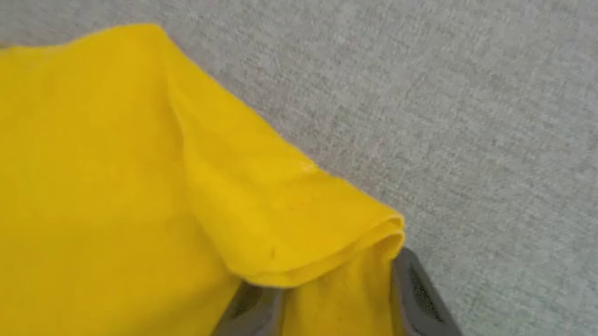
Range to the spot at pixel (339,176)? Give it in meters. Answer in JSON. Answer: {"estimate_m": 0.103}
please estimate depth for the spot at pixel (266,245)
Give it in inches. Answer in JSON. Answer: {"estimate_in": 3.5}
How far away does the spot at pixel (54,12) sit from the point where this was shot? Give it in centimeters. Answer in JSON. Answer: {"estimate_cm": 11.0}
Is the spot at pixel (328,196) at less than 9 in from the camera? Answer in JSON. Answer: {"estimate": true}
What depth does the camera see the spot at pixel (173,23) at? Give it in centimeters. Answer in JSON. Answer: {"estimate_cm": 11.1}
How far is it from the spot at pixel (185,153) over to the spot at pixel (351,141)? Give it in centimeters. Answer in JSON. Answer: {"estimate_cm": 3.8}
